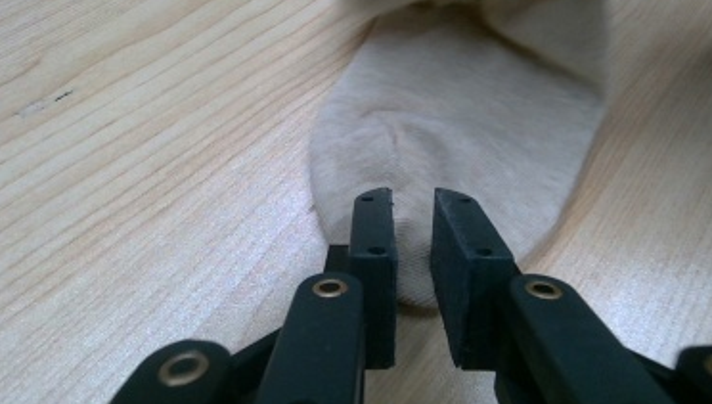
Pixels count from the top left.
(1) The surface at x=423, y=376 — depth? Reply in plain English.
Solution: The z-distance from the camera to the surface at x=423, y=376 is 10.1 centimetres.
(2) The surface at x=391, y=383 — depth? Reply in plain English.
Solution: The z-distance from the camera to the surface at x=391, y=383 is 10.0 centimetres.
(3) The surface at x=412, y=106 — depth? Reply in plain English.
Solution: The z-distance from the camera to the surface at x=412, y=106 is 12.9 centimetres.
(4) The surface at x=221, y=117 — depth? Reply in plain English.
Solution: The z-distance from the camera to the surface at x=221, y=117 is 13.9 centimetres.
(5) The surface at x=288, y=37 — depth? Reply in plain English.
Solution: The z-distance from the camera to the surface at x=288, y=37 is 15.8 centimetres.
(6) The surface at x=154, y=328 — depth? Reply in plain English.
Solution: The z-distance from the camera to the surface at x=154, y=328 is 10.7 centimetres.
